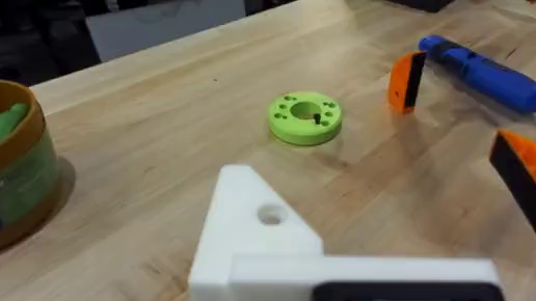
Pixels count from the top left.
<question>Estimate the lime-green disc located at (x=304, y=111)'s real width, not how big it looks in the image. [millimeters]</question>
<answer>around 85 mm</answer>
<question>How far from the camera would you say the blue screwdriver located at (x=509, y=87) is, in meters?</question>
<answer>around 0.491 m</answer>
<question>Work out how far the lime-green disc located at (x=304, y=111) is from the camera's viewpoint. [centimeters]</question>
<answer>around 48.1 cm</answer>
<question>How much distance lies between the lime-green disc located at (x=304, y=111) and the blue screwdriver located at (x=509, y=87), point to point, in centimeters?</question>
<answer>around 26.7 cm</answer>
